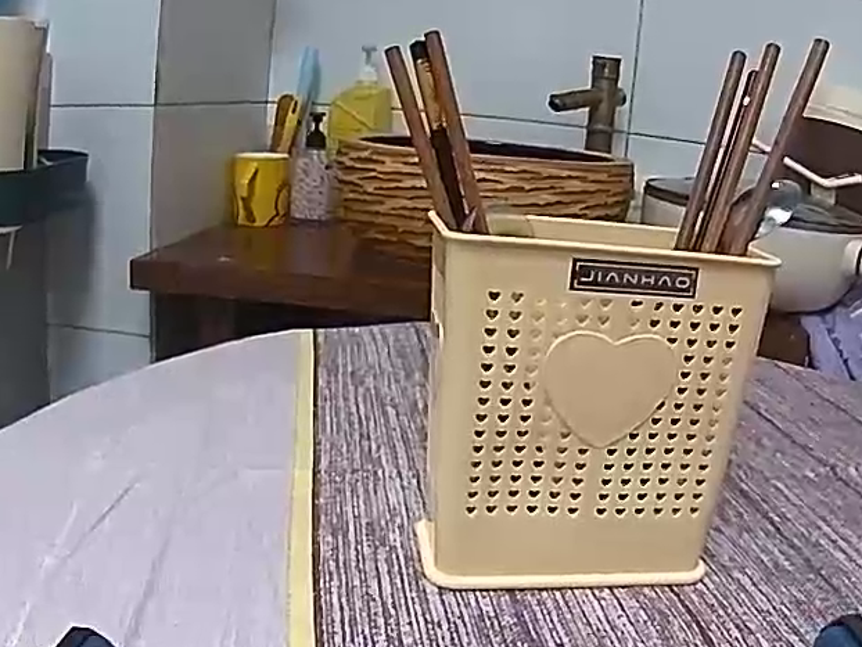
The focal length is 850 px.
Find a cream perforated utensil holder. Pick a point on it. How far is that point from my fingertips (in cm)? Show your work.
Where the fingertips would meet: at (468, 606), depth ≈ 13.1 cm
Cream perforated utensil holder: at (591, 360), depth ≈ 33.4 cm
Ahead = object depth − fingertip depth = 33.4 − 13.1 = 20.3 cm
Right of the fingertips ≈ 4.8 cm
Down from the fingertips ≈ -4.4 cm
Distance = √(ahead² + right² + down²) = √(20.3² + 4.8² + (-4.4)²) = 21.3 cm
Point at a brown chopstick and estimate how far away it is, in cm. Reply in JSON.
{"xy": [729, 92], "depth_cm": 39.6}
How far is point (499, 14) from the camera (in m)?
1.245
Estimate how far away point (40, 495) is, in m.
0.398
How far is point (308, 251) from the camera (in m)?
1.048
